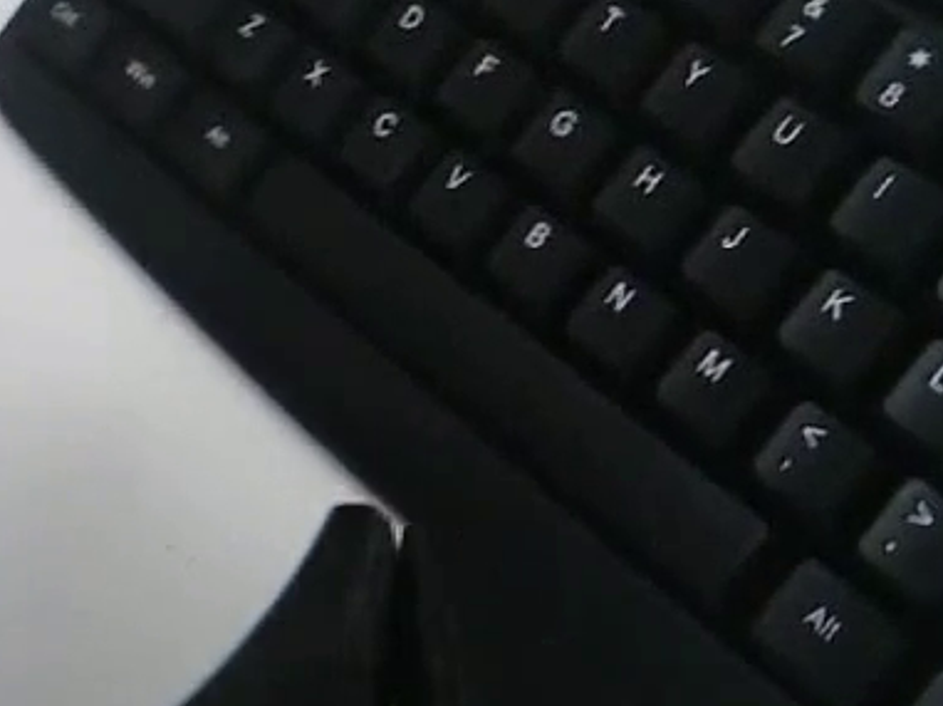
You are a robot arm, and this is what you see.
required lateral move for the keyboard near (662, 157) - right
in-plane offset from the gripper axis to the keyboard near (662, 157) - 48 millimeters right; 26 millimeters up
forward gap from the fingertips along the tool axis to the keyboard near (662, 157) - 106 millimeters
